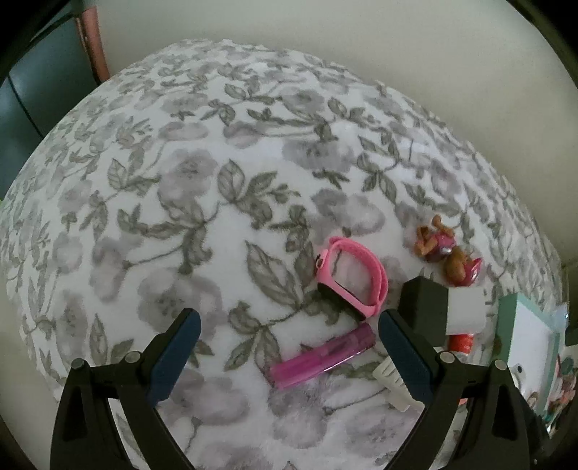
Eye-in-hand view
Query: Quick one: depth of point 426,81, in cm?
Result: about 26.9 cm
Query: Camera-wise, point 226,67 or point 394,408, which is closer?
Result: point 394,408
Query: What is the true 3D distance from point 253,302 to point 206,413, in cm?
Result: about 9.5 cm
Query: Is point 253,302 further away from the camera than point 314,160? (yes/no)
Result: no
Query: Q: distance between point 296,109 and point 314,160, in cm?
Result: about 9.5 cm
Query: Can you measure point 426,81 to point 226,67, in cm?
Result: about 37.0 cm
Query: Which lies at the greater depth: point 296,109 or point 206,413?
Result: point 296,109
